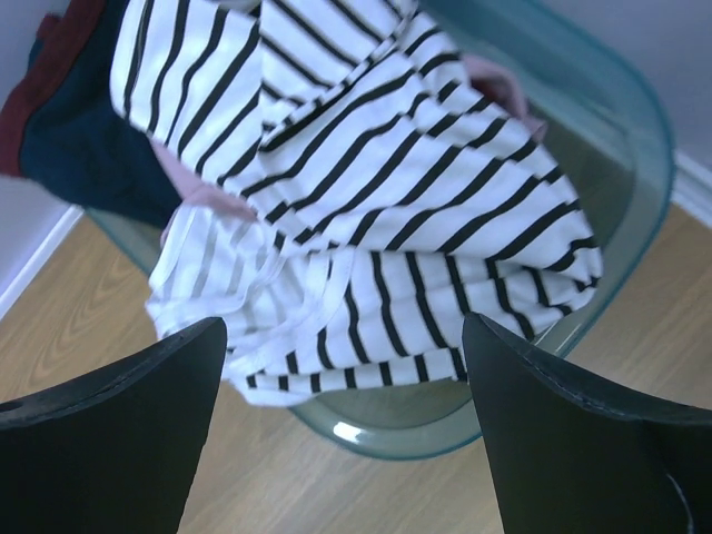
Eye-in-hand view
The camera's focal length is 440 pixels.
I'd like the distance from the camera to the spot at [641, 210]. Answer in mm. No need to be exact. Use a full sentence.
The picture puts the spot at [641, 210] at a depth of 214 millimetres.
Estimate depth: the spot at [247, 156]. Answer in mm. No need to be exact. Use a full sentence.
Measured from the camera, the spot at [247, 156] is 224 millimetres away.
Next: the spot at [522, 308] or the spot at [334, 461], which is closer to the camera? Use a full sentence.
For the spot at [522, 308] versus the spot at [334, 461], closer to the camera is the spot at [522, 308].
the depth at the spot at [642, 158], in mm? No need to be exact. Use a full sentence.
From the lens, the spot at [642, 158] is about 218 millimetres away.
